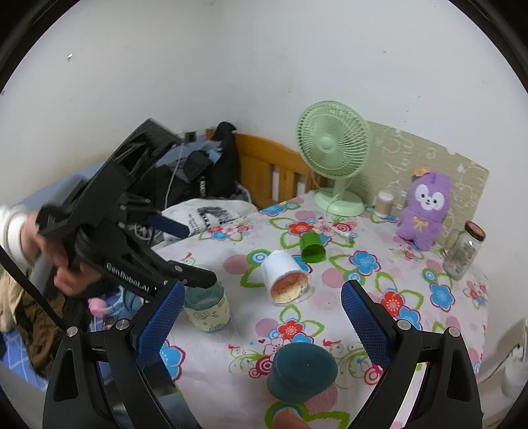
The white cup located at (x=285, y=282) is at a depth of 367 millimeters.
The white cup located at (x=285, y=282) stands 70 millimeters high.
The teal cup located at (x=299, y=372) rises 109 millimeters from the tabletop.
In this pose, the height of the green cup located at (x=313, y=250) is 49 millimeters.
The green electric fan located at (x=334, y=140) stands 309 millimeters high.
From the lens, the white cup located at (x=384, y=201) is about 559 millimeters away.
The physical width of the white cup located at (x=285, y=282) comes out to 64 millimeters.
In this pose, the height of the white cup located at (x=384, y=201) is 74 millimeters.
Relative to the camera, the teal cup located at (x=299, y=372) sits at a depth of 146 millimeters.
